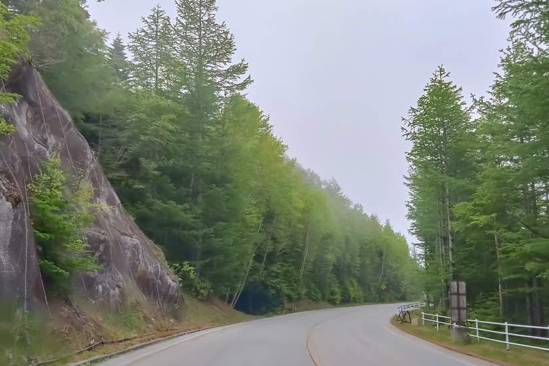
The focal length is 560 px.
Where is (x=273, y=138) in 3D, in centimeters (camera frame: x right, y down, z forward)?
(-7, -397, 5043)

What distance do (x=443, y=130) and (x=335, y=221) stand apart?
145ft

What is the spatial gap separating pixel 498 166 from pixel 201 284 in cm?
2127

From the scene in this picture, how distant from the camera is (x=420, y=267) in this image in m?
59.3

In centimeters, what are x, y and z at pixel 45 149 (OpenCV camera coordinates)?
(-892, -129, 2205)

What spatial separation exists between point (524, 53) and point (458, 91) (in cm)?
1020

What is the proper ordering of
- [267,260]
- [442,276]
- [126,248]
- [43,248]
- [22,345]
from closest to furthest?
[22,345] < [43,248] < [126,248] < [442,276] < [267,260]

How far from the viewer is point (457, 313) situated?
23076 millimetres

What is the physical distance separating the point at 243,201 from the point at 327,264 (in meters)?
32.2

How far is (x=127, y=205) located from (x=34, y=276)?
19.6m

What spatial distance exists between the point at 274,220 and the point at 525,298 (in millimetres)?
24344

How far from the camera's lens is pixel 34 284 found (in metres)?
15.7

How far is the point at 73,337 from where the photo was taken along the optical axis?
17092 millimetres

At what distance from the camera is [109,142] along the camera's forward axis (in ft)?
114

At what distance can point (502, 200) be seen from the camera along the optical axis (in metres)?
26.6

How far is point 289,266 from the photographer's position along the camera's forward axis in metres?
57.0

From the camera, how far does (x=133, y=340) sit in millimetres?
20984

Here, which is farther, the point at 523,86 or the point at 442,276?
the point at 442,276

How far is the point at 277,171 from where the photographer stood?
4920 cm

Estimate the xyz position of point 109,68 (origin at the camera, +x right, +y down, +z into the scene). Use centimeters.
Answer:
(-964, -669, 3316)

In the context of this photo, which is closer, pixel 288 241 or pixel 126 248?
pixel 126 248

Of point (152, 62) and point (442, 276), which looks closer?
point (442, 276)

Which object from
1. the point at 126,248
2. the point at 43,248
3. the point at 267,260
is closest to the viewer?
the point at 43,248
